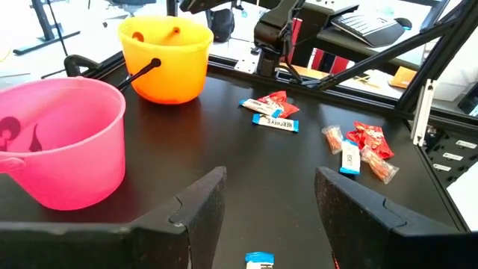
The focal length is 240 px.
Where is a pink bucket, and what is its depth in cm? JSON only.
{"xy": [62, 135], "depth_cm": 34.5}
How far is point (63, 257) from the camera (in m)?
0.038
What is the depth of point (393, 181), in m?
0.425
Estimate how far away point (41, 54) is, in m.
2.230
